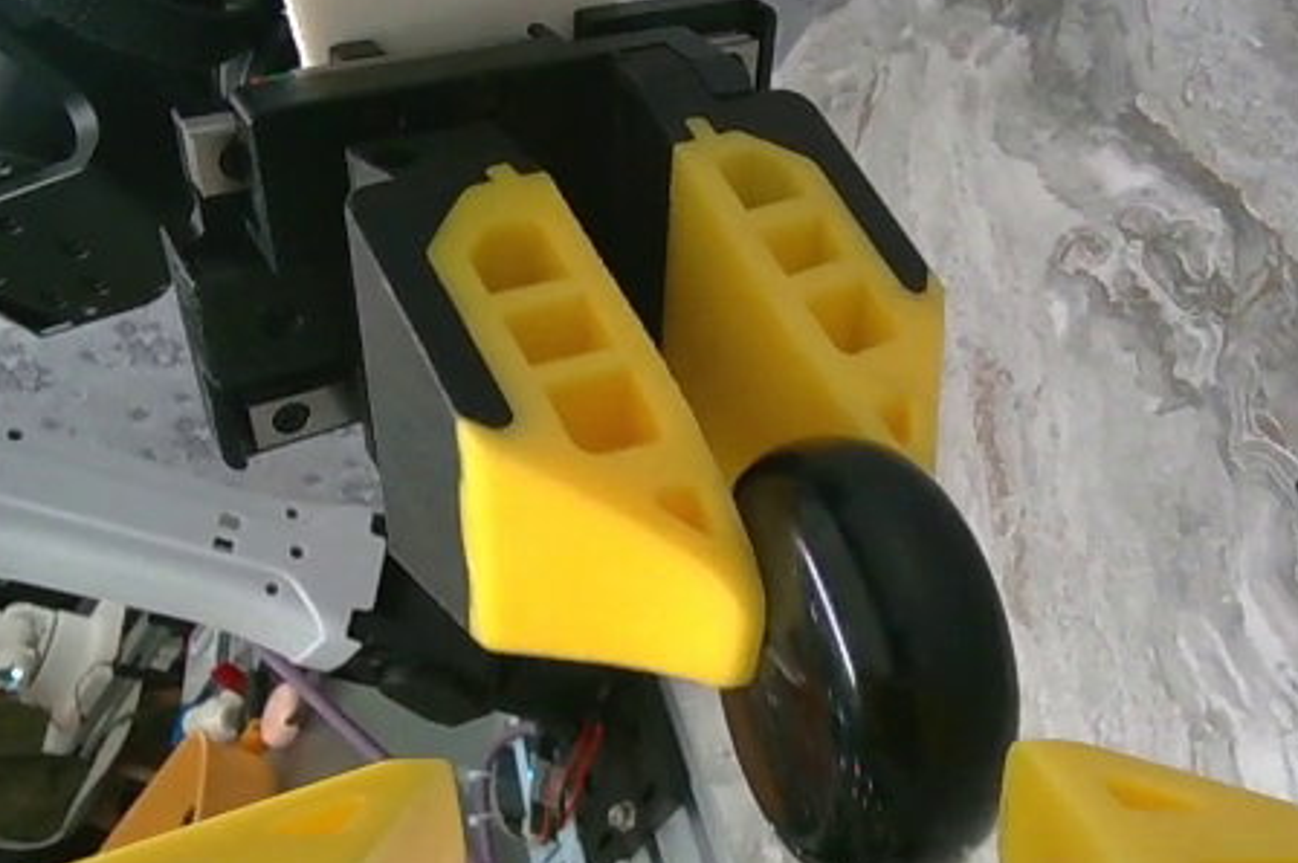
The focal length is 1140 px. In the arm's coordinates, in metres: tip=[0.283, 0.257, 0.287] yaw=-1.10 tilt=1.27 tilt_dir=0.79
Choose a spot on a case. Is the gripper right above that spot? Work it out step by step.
Case: pixel (882, 661)
Where the gripper would land: (857, 838)
Offset right in the image ≈ 0.011 m
Offset up in the image ≈ 0.010 m
Image right, in the arm's axes = (cos(yaw), sin(yaw)) = (cos(-1.10), sin(-1.10)) = (0.454, -0.891)
Image up, in the arm's axes = (-sin(yaw), cos(yaw)) = (0.891, 0.454)
Move = offset right × image right + offset up × image up = 0.011 × (0.454, -0.891) + 0.010 × (0.891, 0.454) = (0.014, -0.005) m
Goal = tip + move = (0.283, 0.257) + (0.014, -0.005) = (0.297, 0.252) m
Length of the move = √(0.014² + (-0.005)²) = 0.015 m
Lined up (within 0.02 m)? 0.015 < 0.02, so yes
